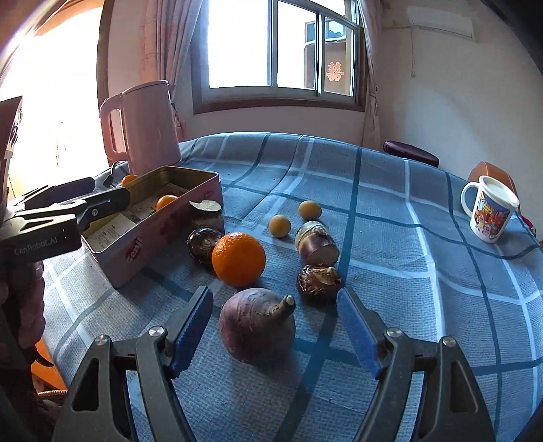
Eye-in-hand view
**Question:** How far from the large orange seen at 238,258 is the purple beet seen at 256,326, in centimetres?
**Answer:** 6.7 cm

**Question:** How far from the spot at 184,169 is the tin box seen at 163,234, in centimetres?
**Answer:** 14.7 cm

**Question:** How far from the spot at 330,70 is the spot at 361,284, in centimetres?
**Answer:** 213.3 cm

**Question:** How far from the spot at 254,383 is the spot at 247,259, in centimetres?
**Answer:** 9.6 cm

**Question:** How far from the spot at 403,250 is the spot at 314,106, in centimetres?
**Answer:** 168.1 cm

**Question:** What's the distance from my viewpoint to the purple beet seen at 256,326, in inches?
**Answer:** 4.2 in

